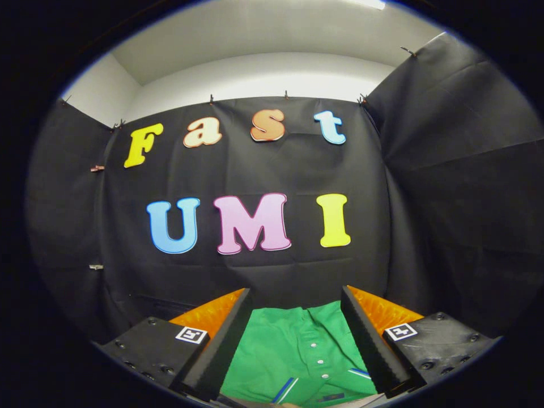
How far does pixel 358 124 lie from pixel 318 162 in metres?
0.449

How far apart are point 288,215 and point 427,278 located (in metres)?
0.801

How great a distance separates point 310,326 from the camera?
29.4 centimetres

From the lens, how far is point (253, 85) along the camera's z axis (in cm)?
115.7

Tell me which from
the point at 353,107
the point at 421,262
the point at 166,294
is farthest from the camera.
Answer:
the point at 353,107

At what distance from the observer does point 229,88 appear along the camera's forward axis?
1.158 m

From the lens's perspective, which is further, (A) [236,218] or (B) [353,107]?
(B) [353,107]

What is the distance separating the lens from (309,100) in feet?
3.491

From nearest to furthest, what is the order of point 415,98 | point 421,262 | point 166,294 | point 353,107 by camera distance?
point 415,98
point 421,262
point 166,294
point 353,107

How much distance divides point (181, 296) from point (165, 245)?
323mm

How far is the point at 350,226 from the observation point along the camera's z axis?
2.893 feet

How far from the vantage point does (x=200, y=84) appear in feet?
4.102

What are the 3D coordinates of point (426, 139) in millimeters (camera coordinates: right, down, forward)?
(646, -336, 545)

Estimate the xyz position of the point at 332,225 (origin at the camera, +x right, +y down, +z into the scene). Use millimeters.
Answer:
(303, 121, 887)

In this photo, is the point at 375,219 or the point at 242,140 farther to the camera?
the point at 242,140

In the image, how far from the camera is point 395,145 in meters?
0.778

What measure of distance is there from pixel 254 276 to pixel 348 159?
0.878 meters

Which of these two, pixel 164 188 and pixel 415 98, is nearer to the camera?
pixel 415 98

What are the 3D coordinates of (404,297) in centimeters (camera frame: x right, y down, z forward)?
(67.2, 55.9, 66.3)

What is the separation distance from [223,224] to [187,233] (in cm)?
20.1

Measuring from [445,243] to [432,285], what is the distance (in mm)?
259

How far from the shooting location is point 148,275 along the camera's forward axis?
79.8 cm

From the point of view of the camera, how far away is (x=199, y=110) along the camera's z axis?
103.5cm
